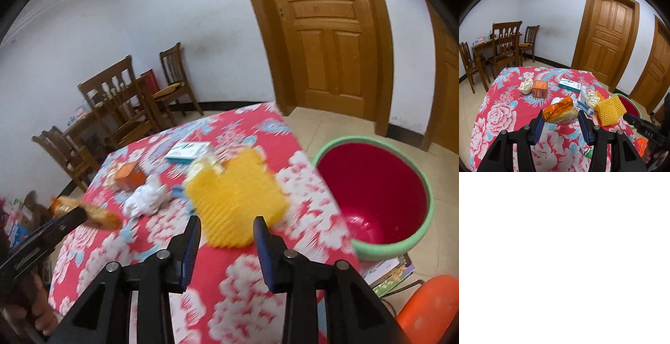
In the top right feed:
estimated width of the orange box @ (539, 89): 5.1 centimetres
depth order the orange snack packet @ (559, 112) vs the orange box @ (539, 89) - farther: the orange box
